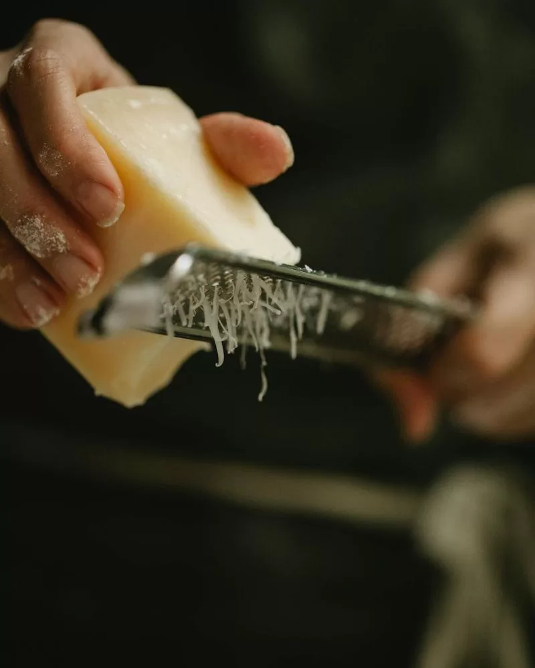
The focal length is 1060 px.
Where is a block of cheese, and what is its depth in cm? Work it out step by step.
Location: (158, 225)
Endpoints: (126, 404), (179, 99)
Size in pixels = sqrt((179 - 126)**2 + (404 - 99)**2) = 310 px
Actual size ~ 10.0 cm
Depth = focal length * actual size / size in pixels = 1060 * 10.0 / 310 = 34.2 cm
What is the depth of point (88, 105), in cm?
33.1
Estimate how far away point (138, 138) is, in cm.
33.6
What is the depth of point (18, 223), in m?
0.329
